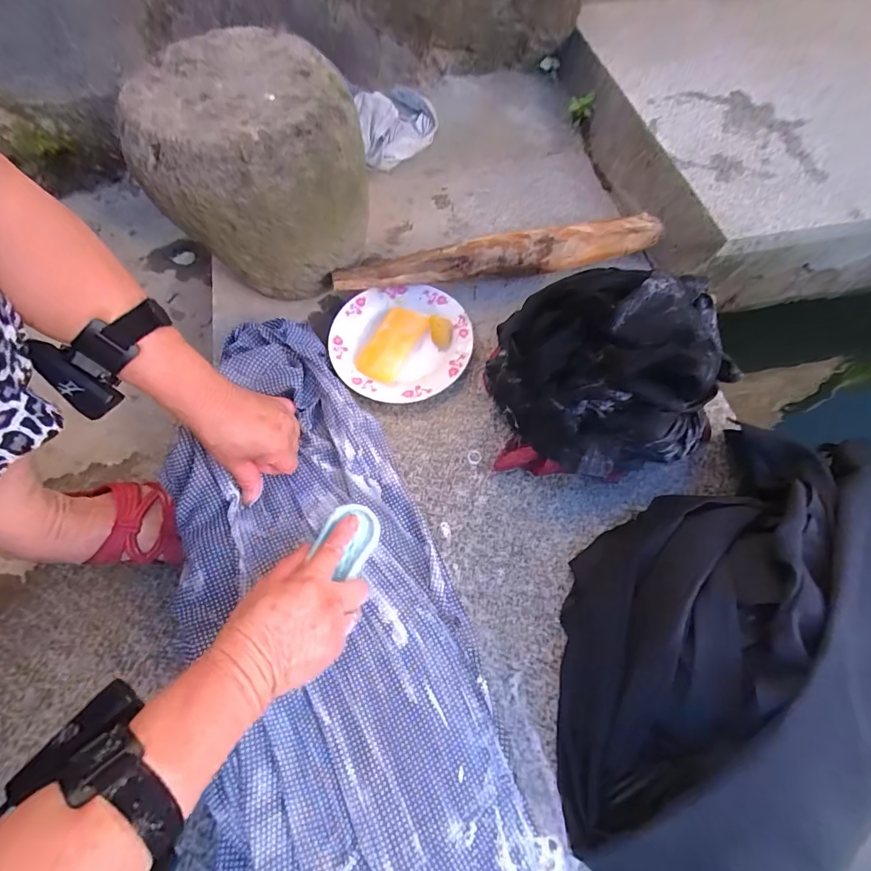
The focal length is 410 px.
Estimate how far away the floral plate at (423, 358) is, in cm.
50.5
